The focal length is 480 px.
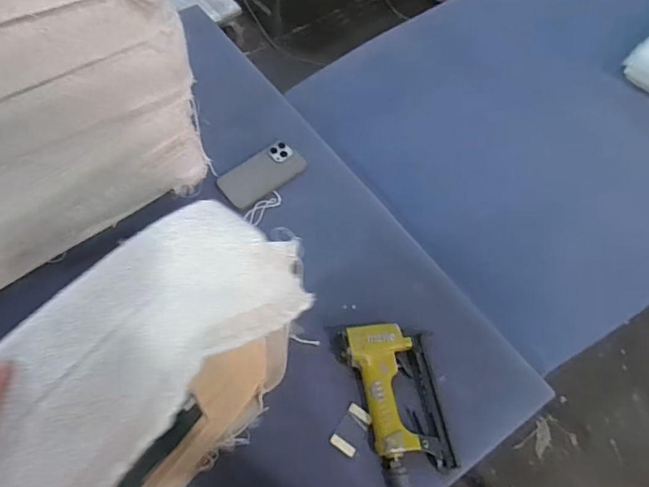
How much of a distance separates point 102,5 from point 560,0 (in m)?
1.22

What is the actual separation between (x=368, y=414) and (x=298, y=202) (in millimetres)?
365

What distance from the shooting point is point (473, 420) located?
2.385ft

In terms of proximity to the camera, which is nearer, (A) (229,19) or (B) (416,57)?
(B) (416,57)

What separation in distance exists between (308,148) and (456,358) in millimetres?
448

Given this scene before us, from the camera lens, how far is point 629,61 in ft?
3.77

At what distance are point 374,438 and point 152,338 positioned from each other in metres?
0.47

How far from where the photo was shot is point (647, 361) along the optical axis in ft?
5.57

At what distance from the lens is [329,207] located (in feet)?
2.81

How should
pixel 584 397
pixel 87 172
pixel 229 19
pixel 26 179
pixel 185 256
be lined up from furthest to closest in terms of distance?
pixel 584 397, pixel 229 19, pixel 87 172, pixel 26 179, pixel 185 256

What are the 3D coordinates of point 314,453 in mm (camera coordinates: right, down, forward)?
(-19, 289, 704)

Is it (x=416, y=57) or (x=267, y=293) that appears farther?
(x=416, y=57)

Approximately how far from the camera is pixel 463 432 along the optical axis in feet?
2.35

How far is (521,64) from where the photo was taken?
115.6 centimetres

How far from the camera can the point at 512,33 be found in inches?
48.95

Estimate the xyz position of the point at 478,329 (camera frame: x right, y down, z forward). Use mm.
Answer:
(232, 130, 805)

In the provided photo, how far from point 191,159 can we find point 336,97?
1.411 ft

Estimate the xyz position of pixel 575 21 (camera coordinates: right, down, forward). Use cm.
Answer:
(60.1, -54.2, 121.9)

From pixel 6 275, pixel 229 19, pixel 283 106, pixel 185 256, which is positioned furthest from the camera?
pixel 229 19

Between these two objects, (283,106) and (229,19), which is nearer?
(283,106)

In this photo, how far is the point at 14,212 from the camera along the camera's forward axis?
60.0cm

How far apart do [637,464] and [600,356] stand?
0.30 m

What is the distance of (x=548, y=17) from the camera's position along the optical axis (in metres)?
1.24
